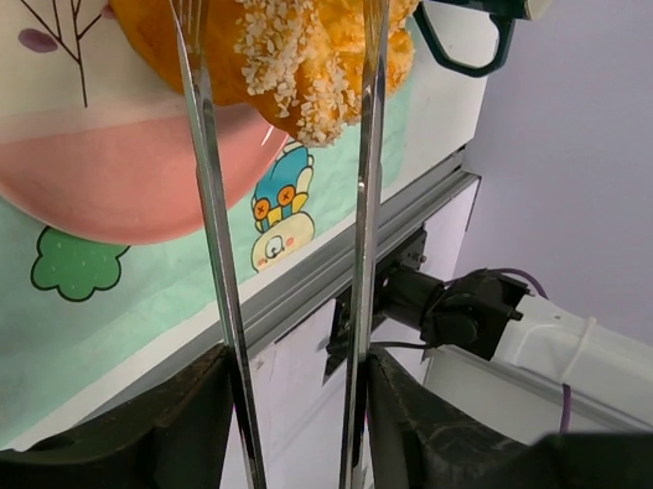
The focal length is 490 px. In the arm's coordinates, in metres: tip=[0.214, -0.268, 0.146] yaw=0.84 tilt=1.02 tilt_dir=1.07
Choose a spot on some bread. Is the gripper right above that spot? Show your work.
Bread: pixel (285, 58)
Where the gripper would land: (49, 238)
Error right in the picture ≈ 0.061 m
Error up in the picture ≈ 0.067 m
Picture right, in the arm's axes = (cos(yaw), sin(yaw)) = (cos(0.84), sin(0.84)) = (0.667, 0.745)
Picture up, in the arm's axes = (-sin(yaw), cos(yaw)) = (-0.745, 0.667)
Move = error right · picture right + error up · picture up = 0.061 · (0.667, 0.745) + 0.067 · (-0.745, 0.667) = (-0.009, 0.090) m
Goal = tip + move = (0.214, -0.268) + (-0.009, 0.090) = (0.205, -0.178) m
Length of the move = √((-0.009)² + 0.090²) = 0.090 m
Lined up (within 0.02 m)? 0.090 ≥ 0.02, so no
